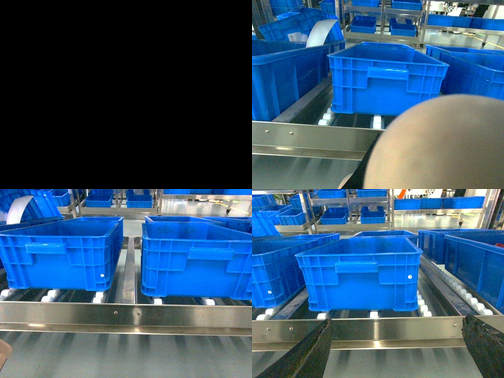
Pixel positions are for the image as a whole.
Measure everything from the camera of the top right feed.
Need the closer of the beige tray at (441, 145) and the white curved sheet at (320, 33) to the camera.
the beige tray
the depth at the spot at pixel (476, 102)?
7.6 centimetres
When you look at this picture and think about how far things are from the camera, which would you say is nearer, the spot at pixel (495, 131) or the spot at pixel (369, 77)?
the spot at pixel (495, 131)
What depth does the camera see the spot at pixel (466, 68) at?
51.1 centimetres
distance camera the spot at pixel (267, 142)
38.1 centimetres
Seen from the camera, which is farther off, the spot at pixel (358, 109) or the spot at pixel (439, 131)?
the spot at pixel (358, 109)
